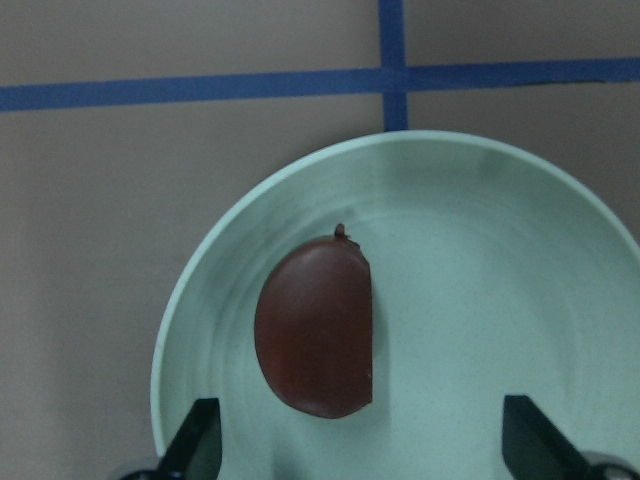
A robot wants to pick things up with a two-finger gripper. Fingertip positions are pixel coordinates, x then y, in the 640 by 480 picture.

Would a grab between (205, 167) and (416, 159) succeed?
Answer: No

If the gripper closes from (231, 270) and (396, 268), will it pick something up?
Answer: Yes

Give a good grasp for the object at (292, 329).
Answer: [[234, 309], [392, 308]]

